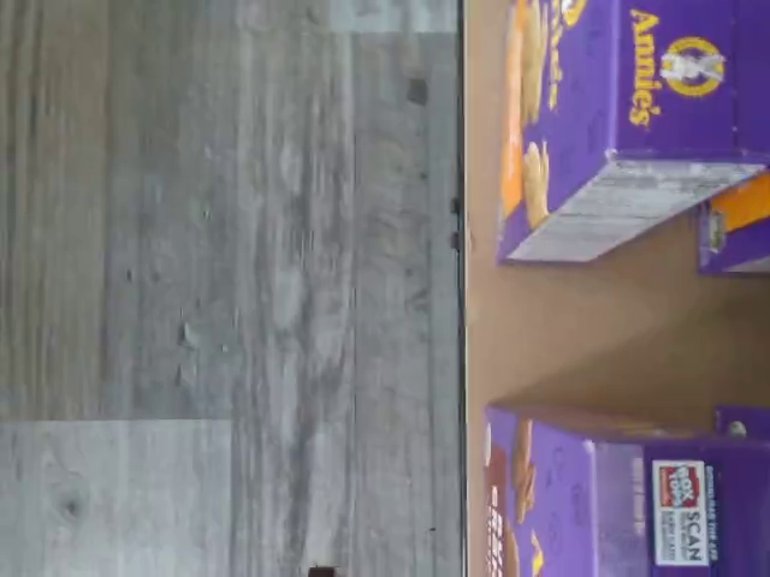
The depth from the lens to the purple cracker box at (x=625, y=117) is 0.191 m.
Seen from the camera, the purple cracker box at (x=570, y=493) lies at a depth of 0.200 m.
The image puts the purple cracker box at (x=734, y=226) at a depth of 0.344 m.
